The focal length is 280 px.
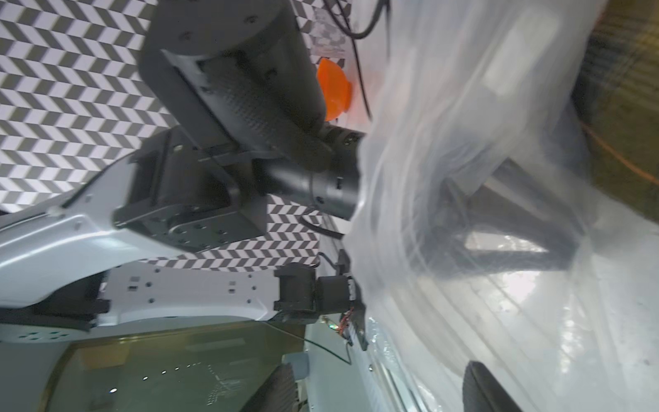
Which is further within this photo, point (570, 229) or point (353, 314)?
point (353, 314)

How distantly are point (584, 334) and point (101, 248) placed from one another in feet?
0.990

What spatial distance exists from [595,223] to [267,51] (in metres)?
0.183

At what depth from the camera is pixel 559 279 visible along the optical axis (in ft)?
0.506

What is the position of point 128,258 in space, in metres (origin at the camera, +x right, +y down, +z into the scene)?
(-0.142, 0.035, 0.210)

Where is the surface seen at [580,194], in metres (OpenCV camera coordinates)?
(0.138, -0.006, 0.143)

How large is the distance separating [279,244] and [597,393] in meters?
0.683

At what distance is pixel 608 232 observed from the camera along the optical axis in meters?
0.132

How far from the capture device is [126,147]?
1.878 ft

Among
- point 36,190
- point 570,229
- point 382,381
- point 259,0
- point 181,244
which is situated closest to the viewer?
point 259,0

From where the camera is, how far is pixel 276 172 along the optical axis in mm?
165

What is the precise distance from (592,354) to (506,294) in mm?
51

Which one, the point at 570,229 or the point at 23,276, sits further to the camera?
the point at 23,276

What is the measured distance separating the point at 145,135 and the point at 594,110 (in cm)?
66.3

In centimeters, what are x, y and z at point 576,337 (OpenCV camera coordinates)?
(13.8, 6.9, 14.6)

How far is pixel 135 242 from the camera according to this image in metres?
0.192

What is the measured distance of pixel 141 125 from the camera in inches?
22.01

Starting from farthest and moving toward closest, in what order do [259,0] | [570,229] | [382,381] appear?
[382,381], [570,229], [259,0]

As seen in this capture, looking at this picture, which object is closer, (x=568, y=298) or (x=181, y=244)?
(x=568, y=298)

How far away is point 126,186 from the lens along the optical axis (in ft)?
0.601

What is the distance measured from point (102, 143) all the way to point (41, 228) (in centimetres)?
43.7

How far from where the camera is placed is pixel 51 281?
23.7cm

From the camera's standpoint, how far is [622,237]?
0.415ft
